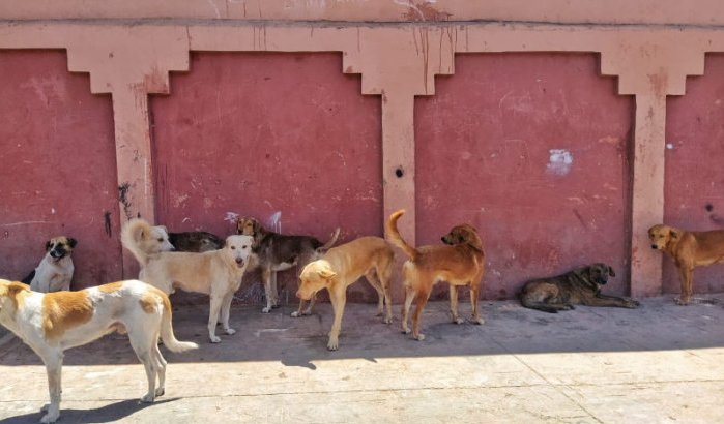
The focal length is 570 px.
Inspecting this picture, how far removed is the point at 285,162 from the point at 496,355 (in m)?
3.48

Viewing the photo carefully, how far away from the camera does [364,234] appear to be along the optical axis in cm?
720

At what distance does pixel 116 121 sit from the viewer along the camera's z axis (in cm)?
670

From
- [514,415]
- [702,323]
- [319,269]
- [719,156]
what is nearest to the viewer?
[514,415]

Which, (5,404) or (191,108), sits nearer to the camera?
(5,404)

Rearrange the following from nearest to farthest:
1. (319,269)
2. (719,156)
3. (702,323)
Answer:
(319,269)
(702,323)
(719,156)

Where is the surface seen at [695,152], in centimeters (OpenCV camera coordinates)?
(441, -79, 747)

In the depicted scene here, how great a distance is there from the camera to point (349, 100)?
279 inches

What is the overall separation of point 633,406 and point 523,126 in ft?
13.3

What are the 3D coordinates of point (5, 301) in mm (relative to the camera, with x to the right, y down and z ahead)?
(-2432, 612, 3859)

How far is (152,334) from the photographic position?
419 cm

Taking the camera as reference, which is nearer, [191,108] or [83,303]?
[83,303]

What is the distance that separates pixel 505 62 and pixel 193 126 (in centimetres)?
401

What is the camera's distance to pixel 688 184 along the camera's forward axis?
7492 millimetres

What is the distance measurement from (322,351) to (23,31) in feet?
16.7

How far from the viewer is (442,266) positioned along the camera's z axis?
5.98m

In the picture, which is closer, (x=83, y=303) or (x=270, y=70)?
(x=83, y=303)

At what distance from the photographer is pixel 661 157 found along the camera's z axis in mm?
7297

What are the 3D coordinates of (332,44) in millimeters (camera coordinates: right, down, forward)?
(-354, -2042, 6902)

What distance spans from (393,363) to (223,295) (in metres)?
1.92

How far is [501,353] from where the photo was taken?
532 cm

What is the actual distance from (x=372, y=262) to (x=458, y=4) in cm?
348

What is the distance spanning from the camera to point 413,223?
23.3ft
